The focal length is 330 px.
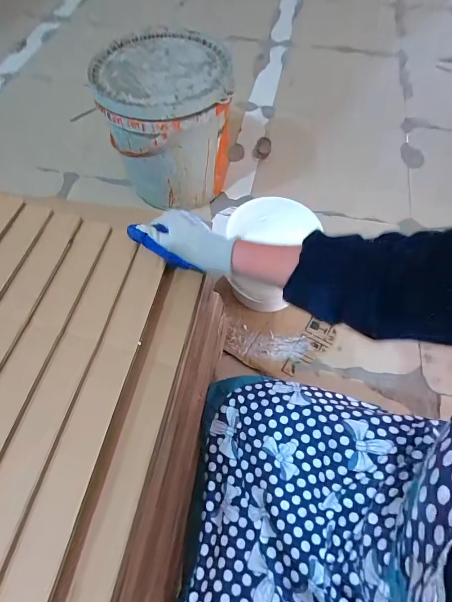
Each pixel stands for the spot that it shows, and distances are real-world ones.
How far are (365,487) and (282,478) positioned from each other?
111 millimetres

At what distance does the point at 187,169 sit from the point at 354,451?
0.735m

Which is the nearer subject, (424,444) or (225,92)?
(424,444)

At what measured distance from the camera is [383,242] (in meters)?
0.345

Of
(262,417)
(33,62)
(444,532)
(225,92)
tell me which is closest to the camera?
(444,532)

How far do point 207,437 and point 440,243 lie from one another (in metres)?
0.400

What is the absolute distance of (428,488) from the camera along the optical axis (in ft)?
0.804

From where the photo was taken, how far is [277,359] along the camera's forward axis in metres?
0.783

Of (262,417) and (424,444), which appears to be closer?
(424,444)

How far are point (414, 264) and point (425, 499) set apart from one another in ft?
0.669

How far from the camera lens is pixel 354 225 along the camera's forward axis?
0.998 meters

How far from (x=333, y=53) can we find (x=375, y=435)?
1.490 m

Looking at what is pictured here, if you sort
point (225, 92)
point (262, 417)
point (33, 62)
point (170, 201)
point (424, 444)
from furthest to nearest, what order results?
point (33, 62)
point (170, 201)
point (225, 92)
point (262, 417)
point (424, 444)

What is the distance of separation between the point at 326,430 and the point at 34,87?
1.787 meters

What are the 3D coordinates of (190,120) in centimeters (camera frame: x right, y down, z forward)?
(-7.9, -40.0, 73.6)

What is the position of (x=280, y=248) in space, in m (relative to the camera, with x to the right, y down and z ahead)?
(0.067, -0.065, 0.407)

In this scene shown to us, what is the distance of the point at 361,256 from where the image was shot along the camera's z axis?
0.354 metres

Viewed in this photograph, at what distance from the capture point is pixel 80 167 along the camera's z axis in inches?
46.83

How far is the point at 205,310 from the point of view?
1.664 feet

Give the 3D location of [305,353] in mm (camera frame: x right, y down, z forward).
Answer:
(188, 125, 788)

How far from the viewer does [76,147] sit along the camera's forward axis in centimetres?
118.8

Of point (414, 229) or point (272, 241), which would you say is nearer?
point (272, 241)

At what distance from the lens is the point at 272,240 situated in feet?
2.593
